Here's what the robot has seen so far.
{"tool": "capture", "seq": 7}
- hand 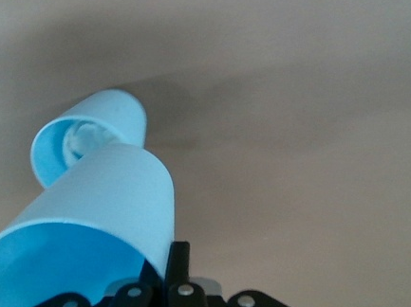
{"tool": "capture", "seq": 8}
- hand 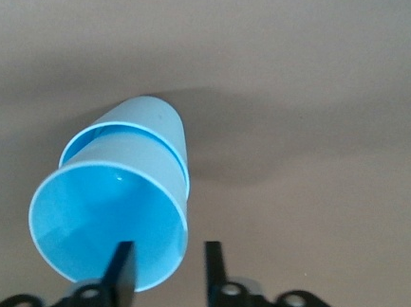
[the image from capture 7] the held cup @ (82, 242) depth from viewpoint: 19.2 centimeters.
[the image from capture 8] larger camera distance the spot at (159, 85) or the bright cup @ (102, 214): The spot at (159, 85).
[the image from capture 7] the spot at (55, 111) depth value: 31.9 centimeters.
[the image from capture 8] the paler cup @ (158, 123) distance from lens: 21.6 centimeters.
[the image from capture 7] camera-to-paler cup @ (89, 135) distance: 27.8 centimeters.
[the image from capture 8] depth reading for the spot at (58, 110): 27.7 centimeters.
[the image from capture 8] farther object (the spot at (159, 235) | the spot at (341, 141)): The spot at (341, 141).
